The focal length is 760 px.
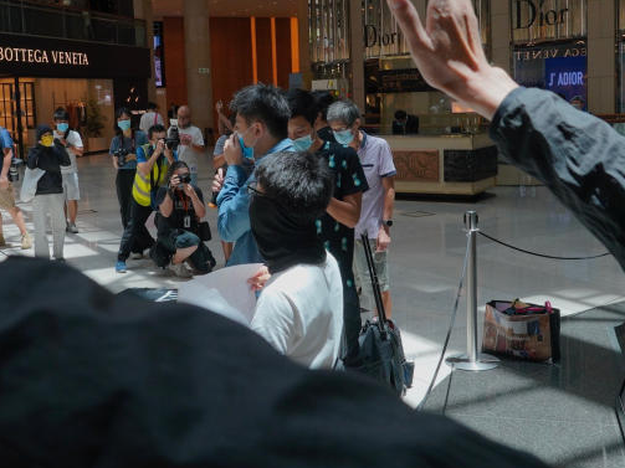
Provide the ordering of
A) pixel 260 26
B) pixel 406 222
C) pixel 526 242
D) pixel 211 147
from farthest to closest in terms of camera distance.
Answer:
pixel 260 26
pixel 211 147
pixel 406 222
pixel 526 242

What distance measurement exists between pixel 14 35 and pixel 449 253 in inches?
646

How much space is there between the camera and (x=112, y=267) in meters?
8.19

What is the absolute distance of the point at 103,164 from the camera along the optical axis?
2119 cm

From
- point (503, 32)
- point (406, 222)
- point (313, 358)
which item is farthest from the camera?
point (503, 32)

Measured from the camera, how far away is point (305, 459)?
39 cm

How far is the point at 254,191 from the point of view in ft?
9.54

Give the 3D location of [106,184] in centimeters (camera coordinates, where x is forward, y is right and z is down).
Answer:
(1582, -436, -105)

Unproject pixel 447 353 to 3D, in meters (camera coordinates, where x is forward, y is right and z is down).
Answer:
(5.35, 0.91, 0.80)

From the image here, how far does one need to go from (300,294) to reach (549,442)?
1947 mm

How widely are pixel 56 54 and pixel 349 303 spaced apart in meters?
20.8

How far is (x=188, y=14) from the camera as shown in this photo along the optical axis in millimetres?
24940

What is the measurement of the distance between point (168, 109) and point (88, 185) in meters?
16.8

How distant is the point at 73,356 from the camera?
0.38 metres

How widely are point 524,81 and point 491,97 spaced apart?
63.9 ft

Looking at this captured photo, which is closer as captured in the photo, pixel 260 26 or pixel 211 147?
pixel 211 147

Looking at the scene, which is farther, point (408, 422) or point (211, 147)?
point (211, 147)

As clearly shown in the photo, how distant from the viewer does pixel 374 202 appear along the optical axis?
5841 mm

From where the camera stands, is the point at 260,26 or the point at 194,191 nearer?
the point at 194,191

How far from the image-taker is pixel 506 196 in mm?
13024

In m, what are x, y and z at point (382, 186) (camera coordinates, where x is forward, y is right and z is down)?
(5.85, 0.52, -0.36)

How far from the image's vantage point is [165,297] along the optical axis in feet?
13.3

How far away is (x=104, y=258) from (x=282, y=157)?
240 inches
